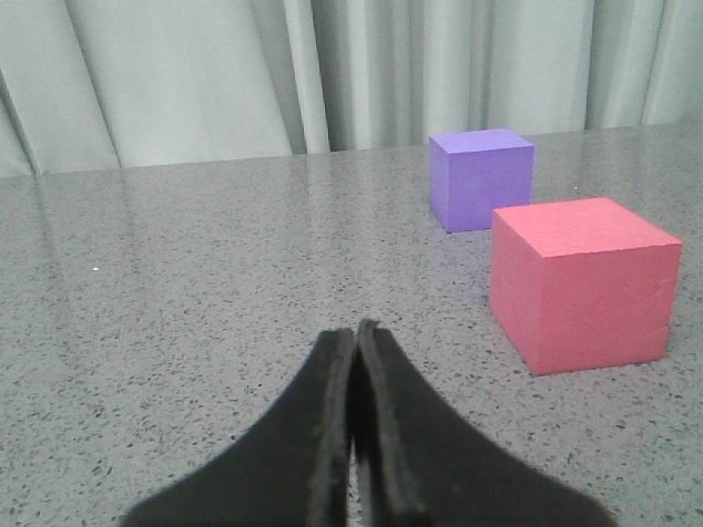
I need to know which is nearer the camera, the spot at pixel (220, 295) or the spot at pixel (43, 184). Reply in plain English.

That would be the spot at pixel (220, 295).

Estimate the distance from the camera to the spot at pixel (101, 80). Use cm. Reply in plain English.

It's about 59.2 centimeters away.

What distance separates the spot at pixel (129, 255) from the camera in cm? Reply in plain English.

39.9 centimeters, roughly.

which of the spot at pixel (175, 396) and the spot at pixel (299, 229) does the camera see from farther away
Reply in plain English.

The spot at pixel (299, 229) is further away.

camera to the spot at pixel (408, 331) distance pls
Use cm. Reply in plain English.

Close to 28.3 centimeters.

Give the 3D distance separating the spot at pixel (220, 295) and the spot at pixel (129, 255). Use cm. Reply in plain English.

Roughly 10.8 centimeters.

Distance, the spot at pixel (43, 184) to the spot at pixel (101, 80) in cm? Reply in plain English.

Roughly 12.9 centimeters.

